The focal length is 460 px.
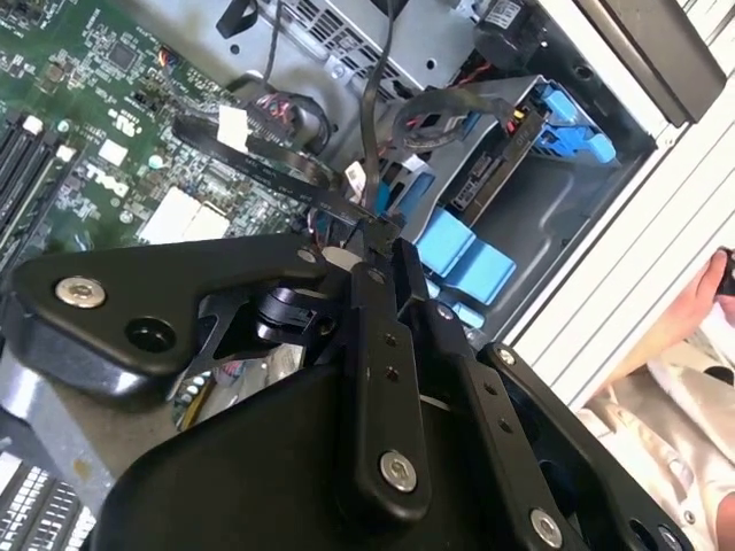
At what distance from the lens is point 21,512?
0.280 meters

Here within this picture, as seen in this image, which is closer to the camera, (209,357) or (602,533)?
(602,533)

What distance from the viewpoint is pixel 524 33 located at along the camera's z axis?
0.672 ft

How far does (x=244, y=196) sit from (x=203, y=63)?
8.8 centimetres

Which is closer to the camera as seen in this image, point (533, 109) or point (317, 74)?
point (533, 109)

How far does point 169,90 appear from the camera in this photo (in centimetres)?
28.1

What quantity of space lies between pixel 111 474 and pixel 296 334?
56 mm

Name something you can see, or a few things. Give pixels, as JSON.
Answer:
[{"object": "black wire", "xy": [365, 127]}]

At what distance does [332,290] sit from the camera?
115 mm

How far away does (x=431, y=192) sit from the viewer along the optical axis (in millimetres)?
225

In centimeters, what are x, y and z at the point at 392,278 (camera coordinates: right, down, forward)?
(0.7, 0.1, 13.0)

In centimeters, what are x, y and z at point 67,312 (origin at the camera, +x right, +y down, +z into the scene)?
(-4.3, 0.5, 6.4)

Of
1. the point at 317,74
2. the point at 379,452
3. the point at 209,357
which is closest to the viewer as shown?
the point at 379,452

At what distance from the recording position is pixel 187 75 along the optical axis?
281 millimetres

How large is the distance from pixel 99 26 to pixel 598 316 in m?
0.483

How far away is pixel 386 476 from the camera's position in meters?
0.062

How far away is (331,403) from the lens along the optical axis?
8.1 cm

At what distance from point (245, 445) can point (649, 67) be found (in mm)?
224
